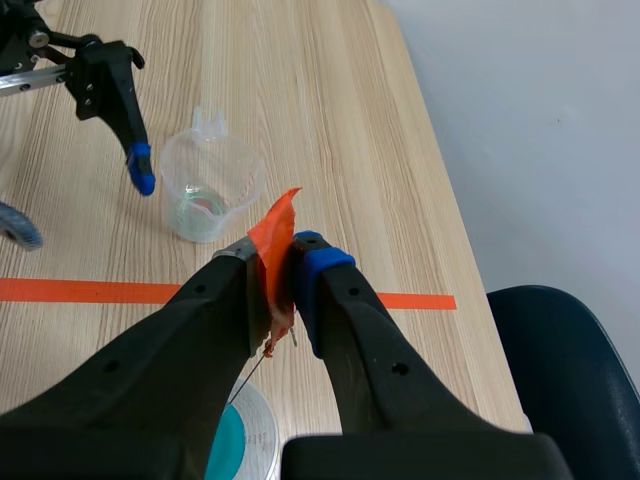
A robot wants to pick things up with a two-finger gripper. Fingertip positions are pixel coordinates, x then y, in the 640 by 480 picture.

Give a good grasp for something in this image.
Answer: [[234, 195], [265, 206]]

